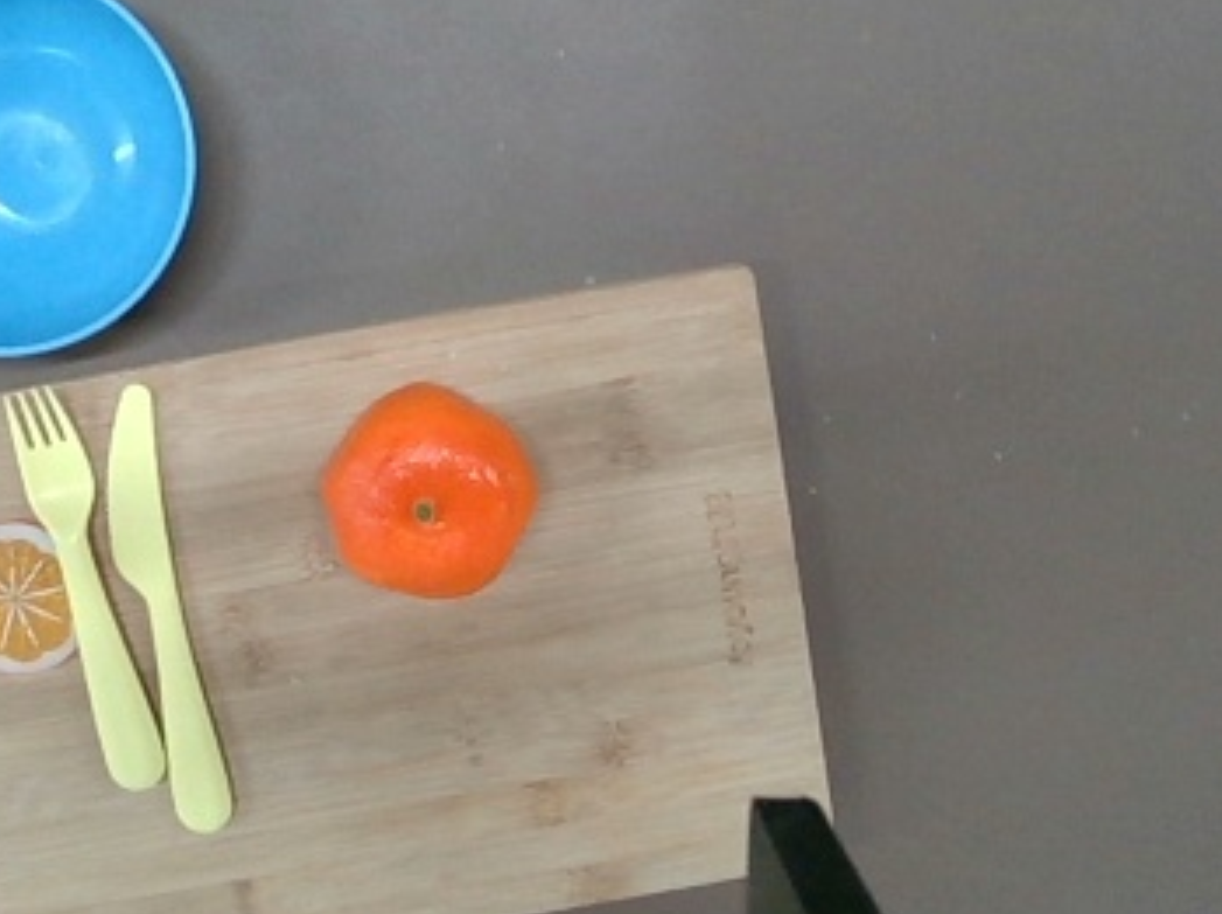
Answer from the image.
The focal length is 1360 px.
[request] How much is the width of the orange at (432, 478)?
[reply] The orange at (432, 478): about 6.8 cm.
